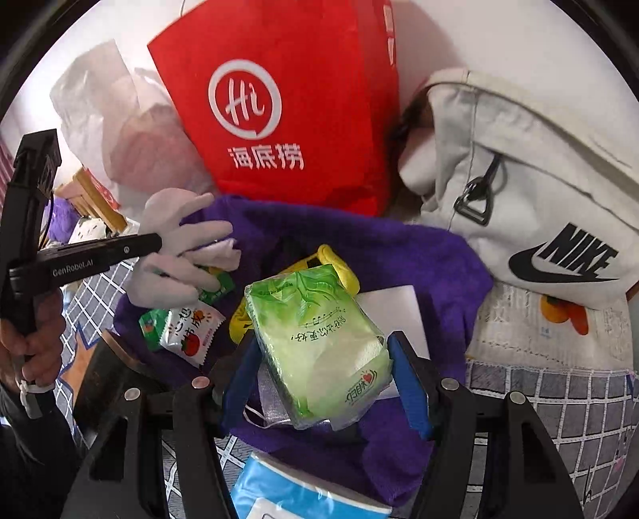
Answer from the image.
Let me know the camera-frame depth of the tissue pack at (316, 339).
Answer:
4.1 inches
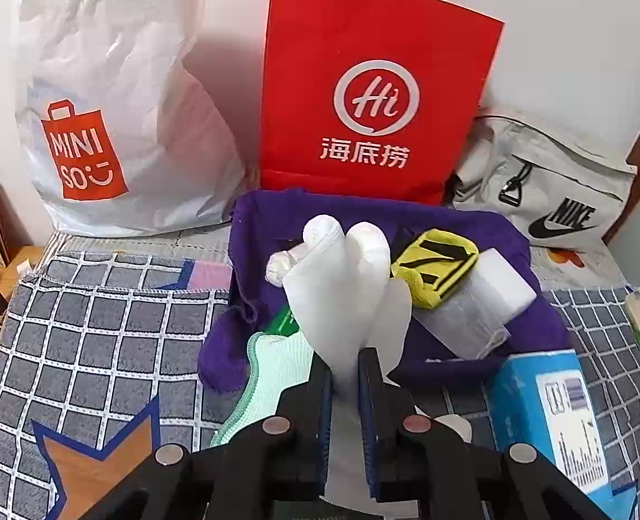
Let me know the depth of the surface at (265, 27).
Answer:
13.4 inches
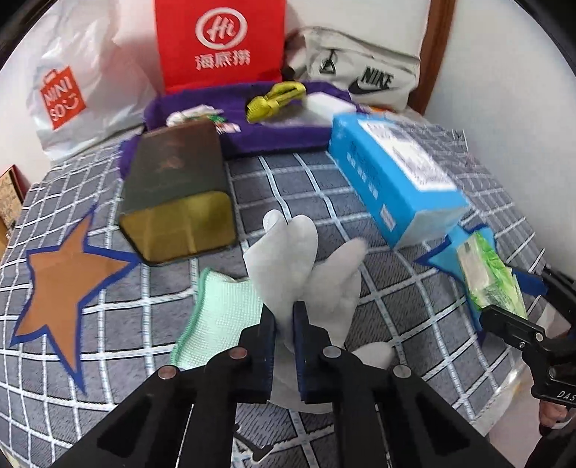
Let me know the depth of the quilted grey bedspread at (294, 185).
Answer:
9.1 inches
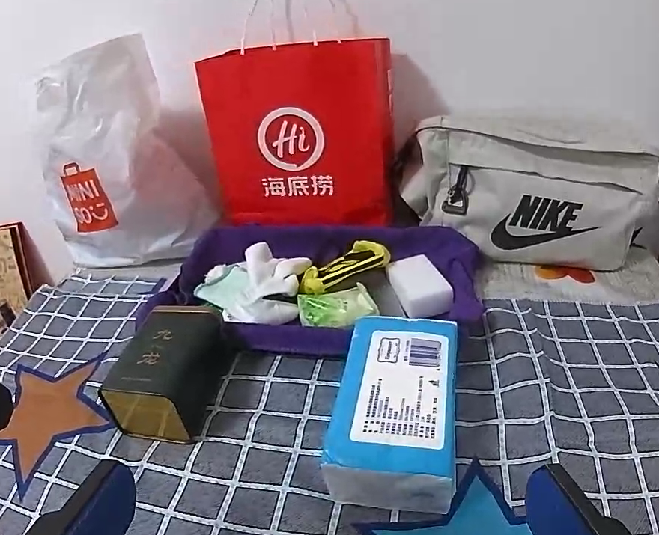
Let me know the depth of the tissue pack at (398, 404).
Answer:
12.4 inches
